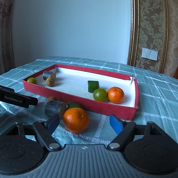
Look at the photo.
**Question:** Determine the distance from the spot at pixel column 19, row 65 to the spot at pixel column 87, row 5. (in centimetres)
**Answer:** About 96.7 cm.

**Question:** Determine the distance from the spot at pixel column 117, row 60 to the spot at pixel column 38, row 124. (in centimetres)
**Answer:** About 92.8 cm.

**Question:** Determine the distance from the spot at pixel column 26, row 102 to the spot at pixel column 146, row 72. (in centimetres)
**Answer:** About 59.8 cm.

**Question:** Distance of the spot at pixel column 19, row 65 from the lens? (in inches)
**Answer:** The depth is 38.5 in.

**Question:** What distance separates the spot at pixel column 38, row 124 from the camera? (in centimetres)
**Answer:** It's about 8.1 cm away.

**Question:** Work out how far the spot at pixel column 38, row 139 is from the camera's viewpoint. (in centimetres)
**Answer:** Roughly 6.5 cm from the viewpoint.

